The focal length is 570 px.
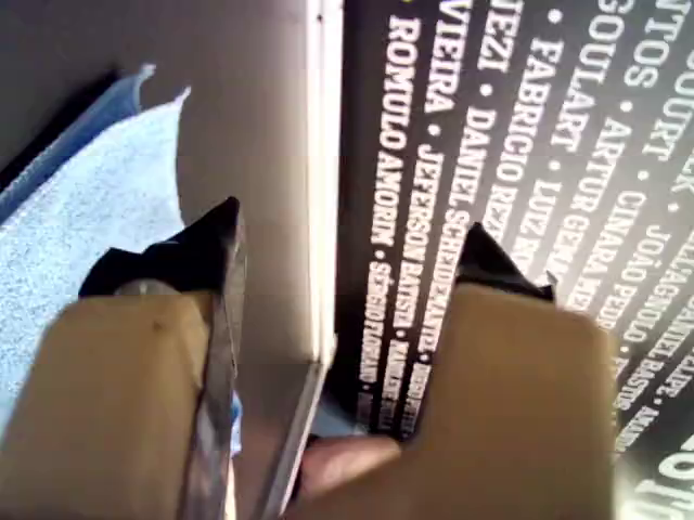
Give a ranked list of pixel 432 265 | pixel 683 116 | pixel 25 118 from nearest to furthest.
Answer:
pixel 25 118, pixel 683 116, pixel 432 265

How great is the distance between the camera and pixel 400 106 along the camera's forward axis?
1.941ft

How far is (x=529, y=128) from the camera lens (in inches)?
22.72

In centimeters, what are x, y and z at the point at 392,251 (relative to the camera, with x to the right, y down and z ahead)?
(8.9, -2.2, 75.7)

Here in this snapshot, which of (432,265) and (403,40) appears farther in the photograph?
(432,265)

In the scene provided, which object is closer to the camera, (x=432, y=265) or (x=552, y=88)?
(x=552, y=88)

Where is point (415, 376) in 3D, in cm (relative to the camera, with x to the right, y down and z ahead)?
(15.5, 18.5, 96.9)

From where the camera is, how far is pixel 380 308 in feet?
2.80

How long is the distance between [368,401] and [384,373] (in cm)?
11.3

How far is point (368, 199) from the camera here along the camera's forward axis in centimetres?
69.9

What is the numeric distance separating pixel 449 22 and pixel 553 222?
0.885ft

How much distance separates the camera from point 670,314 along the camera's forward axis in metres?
0.72

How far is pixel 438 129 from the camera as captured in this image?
0.60 meters

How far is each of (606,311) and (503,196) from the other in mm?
237

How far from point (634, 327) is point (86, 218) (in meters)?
0.76

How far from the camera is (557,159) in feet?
1.95

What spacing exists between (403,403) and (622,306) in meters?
0.45

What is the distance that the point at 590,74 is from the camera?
20.55 inches

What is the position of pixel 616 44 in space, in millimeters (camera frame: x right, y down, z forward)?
(257, -198, 498)

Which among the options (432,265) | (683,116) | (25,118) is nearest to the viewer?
(25,118)

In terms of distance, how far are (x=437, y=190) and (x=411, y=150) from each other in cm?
6.4

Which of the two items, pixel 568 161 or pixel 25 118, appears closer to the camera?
pixel 25 118

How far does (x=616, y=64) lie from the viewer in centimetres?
51.1
